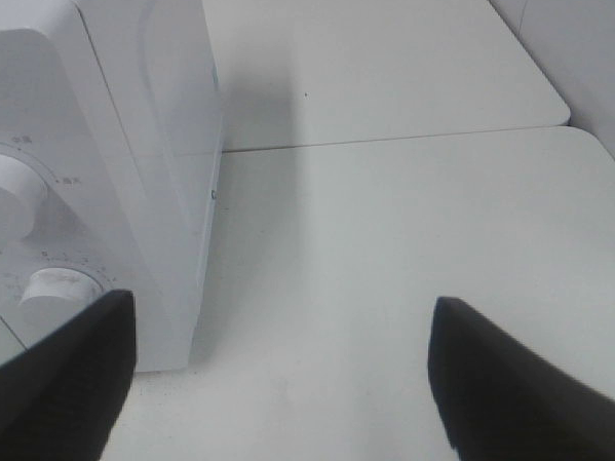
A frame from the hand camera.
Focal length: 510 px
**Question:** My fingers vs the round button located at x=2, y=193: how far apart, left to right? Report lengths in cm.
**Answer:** 11.0 centimetres left.

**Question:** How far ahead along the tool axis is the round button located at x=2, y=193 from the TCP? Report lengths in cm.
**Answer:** 9.1 centimetres.

